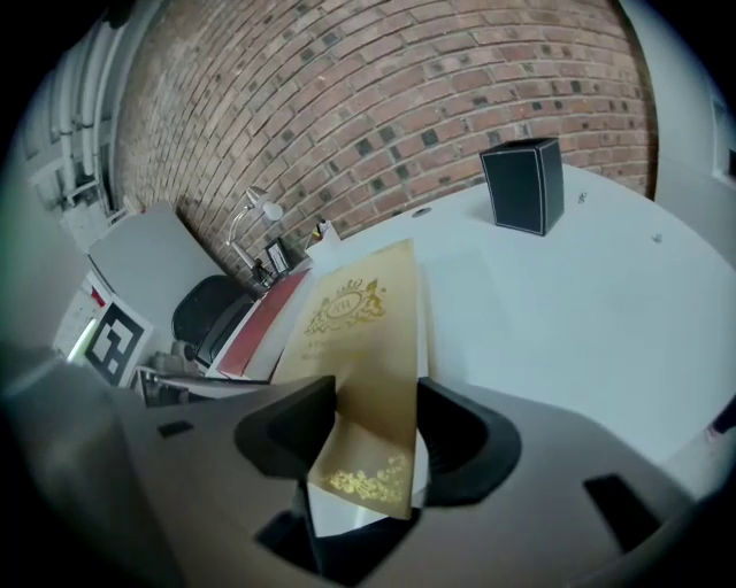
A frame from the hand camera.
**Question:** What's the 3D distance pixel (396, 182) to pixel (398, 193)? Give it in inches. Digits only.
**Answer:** 1.4

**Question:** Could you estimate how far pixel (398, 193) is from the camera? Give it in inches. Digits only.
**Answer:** 19.2

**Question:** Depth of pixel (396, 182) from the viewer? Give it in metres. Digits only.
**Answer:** 0.466

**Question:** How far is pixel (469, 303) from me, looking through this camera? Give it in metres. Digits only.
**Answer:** 0.175

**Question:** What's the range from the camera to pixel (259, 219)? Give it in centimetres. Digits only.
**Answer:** 61.5

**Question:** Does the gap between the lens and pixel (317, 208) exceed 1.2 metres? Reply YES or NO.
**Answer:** NO

